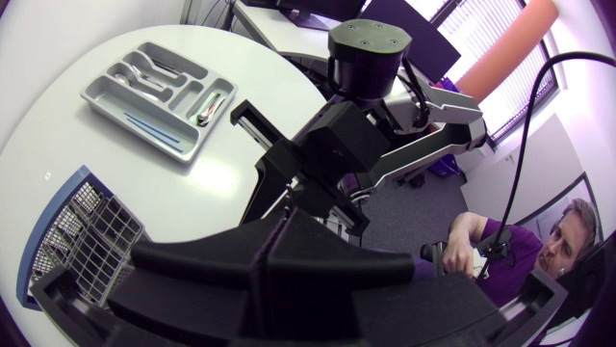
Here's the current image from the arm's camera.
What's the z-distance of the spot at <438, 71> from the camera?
The camera's distance to the spot at <438, 71> comes out to 1.476 m.
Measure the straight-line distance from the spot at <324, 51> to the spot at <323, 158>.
The estimated distance from the spot at <323, 158> to the spot at <324, 51> is 1.068 m.
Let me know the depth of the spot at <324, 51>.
From the viewpoint of this photo, the spot at <324, 51> is 1.071 m away.
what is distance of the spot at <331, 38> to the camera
The range from the camera to the spot at <331, 38> is 0.149 m.
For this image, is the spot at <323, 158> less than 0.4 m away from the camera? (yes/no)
Yes
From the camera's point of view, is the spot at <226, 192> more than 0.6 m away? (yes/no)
No
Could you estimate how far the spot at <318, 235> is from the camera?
In camera coordinates, the spot at <318, 235> has a depth of 0.068 m.
